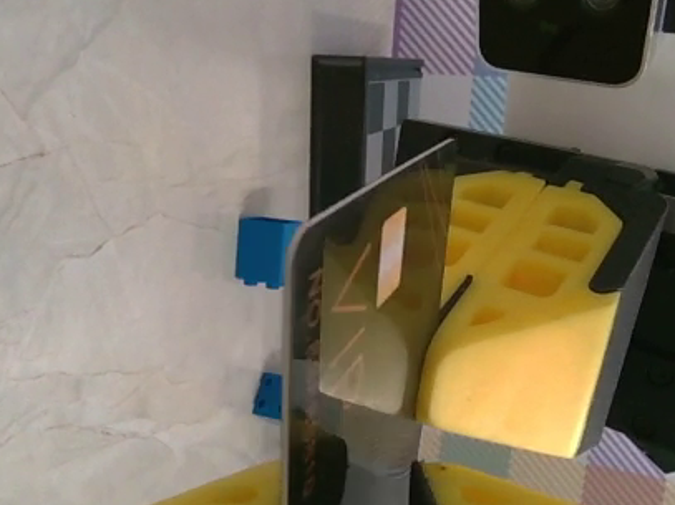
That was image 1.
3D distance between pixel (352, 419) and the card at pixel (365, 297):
1.6cm
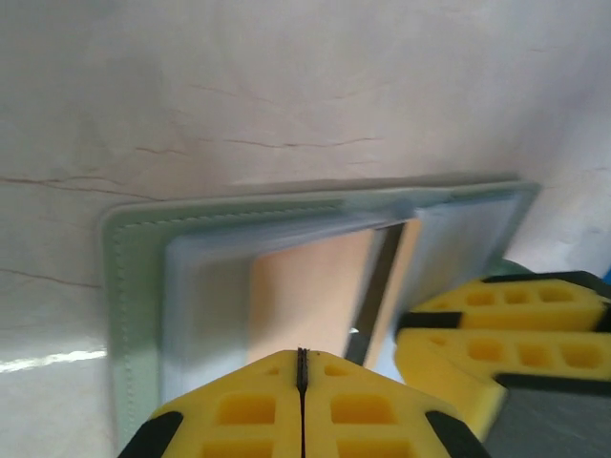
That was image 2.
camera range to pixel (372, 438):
5.6cm
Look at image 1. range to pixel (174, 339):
36.6cm
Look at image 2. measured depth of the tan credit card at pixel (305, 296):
10.5cm
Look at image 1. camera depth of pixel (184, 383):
38.1cm
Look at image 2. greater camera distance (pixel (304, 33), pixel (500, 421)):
pixel (500, 421)
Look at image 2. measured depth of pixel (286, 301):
10.2cm
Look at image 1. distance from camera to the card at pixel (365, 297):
7.5cm
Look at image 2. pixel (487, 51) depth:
10.3cm
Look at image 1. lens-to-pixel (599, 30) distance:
15.0cm
